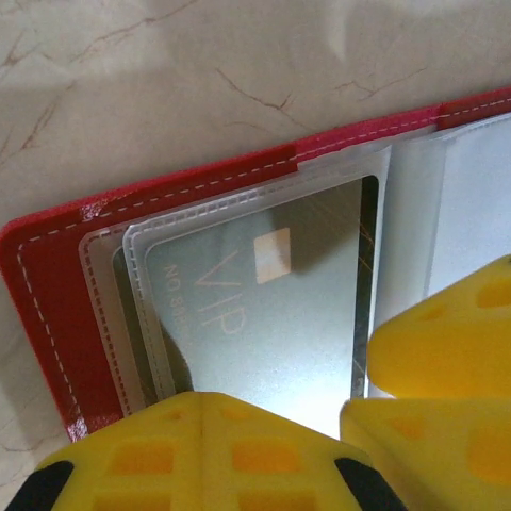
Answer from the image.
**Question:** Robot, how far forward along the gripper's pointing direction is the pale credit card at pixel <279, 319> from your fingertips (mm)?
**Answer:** 12 millimetres.

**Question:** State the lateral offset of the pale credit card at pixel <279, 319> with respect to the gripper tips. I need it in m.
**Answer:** Right by 0.018 metres.

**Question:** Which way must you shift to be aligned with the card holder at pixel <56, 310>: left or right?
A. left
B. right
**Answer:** A.

